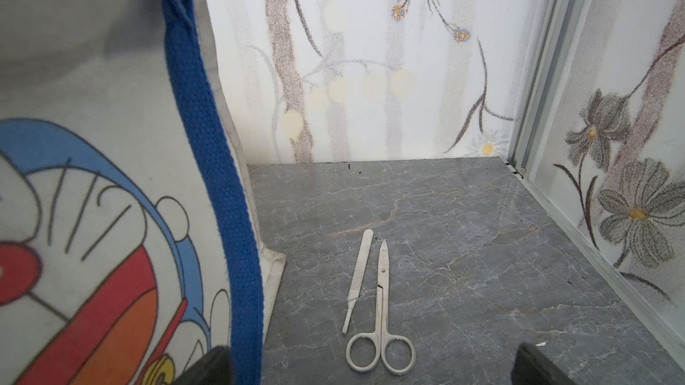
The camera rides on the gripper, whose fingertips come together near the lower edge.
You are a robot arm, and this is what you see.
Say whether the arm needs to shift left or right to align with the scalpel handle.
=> left
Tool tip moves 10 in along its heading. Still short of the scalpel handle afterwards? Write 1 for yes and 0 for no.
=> 0
